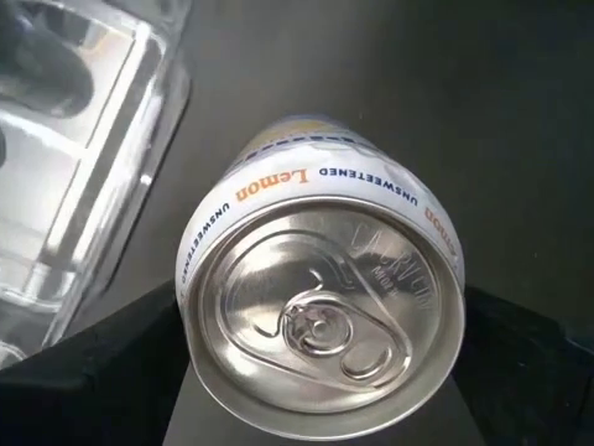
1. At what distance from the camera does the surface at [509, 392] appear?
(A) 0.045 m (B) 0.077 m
B
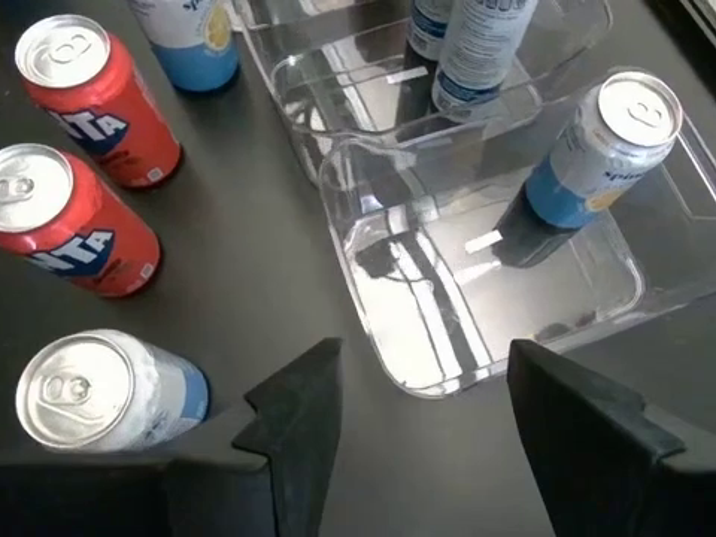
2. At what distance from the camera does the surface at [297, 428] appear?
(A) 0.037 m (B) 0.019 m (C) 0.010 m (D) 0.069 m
D
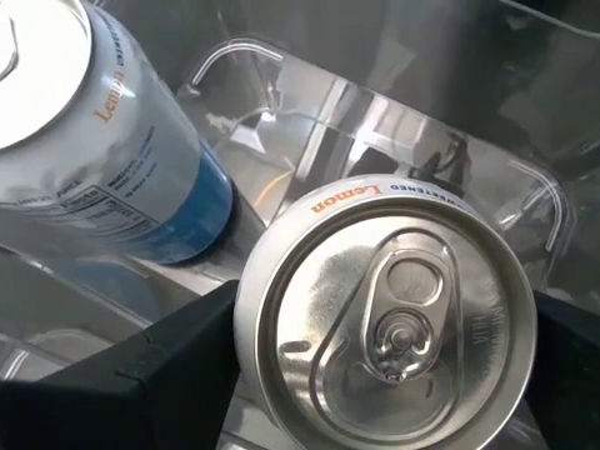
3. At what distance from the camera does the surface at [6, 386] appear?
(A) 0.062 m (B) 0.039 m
B
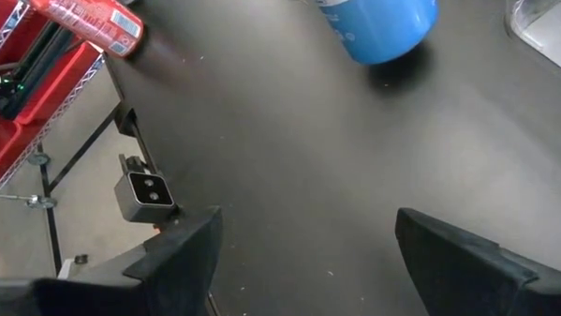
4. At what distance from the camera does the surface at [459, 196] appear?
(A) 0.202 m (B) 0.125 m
A
